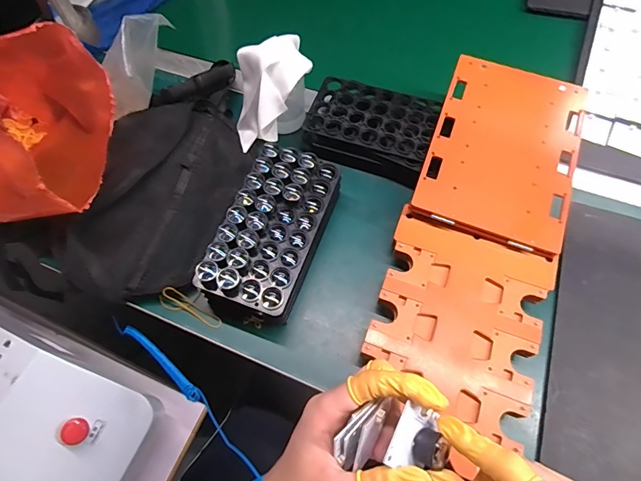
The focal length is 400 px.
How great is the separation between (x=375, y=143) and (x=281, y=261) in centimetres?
19.9

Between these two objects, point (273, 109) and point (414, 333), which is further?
point (273, 109)

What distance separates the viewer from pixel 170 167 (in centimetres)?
50.8

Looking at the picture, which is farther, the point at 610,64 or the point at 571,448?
the point at 610,64

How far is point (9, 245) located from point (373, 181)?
0.474m

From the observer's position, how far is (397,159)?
50.0cm

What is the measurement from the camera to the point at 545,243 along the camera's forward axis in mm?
435

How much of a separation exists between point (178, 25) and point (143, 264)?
1.946ft

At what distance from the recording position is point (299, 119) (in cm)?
54.8

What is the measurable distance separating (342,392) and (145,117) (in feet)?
1.539

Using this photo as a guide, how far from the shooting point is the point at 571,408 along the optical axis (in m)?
0.407

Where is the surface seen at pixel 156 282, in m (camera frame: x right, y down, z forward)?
(-0.196, 0.049, 0.464)

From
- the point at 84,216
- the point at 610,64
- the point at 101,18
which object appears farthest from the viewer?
the point at 101,18

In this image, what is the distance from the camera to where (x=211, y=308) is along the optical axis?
1.481 ft

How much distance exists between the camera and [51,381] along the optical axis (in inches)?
17.63

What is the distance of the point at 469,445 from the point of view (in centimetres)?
23.9

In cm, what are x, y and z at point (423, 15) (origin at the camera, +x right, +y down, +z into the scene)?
(19.2, -42.6, 76.8)

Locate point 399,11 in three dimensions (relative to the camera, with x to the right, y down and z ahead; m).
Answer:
(0.150, -0.442, 0.783)

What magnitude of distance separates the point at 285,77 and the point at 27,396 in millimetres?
472

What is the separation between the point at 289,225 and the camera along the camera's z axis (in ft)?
1.438

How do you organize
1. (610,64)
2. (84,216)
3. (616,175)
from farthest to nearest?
(610,64)
(616,175)
(84,216)

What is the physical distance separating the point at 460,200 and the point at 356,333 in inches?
7.37

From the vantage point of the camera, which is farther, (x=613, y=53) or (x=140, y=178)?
(x=613, y=53)
